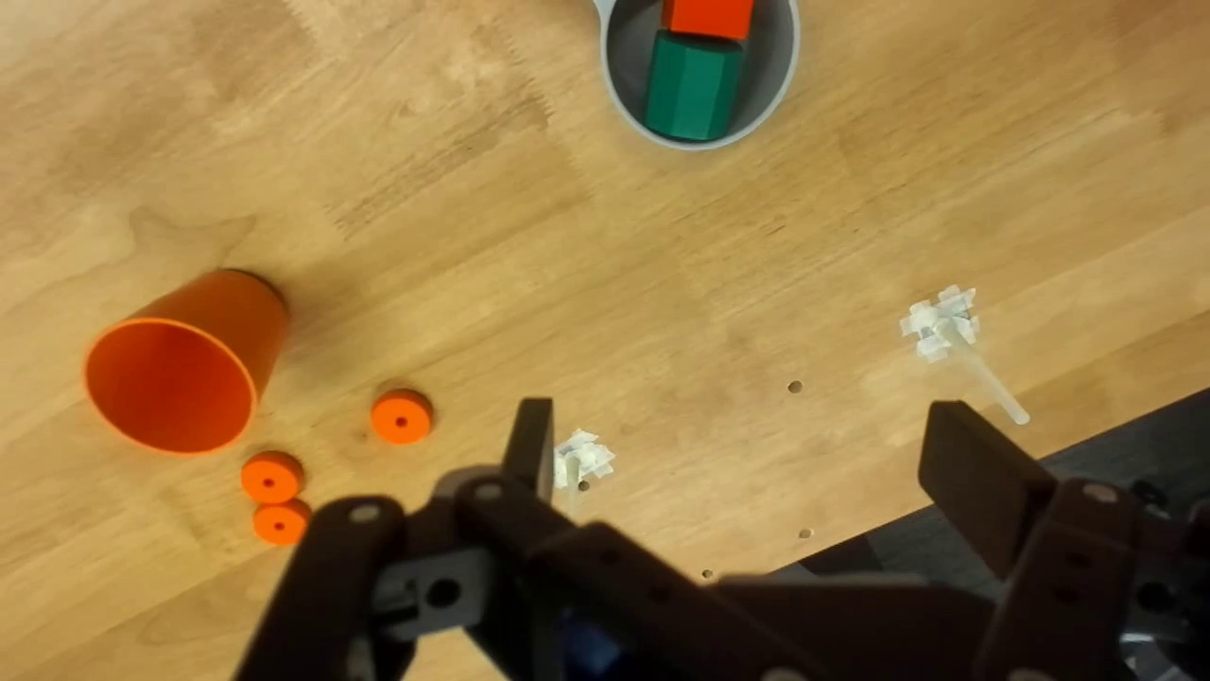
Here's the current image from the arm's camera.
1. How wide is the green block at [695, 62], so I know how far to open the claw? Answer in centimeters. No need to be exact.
It measures about 4 centimeters.
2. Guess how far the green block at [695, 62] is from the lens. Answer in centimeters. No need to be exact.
Estimated at 29 centimeters.
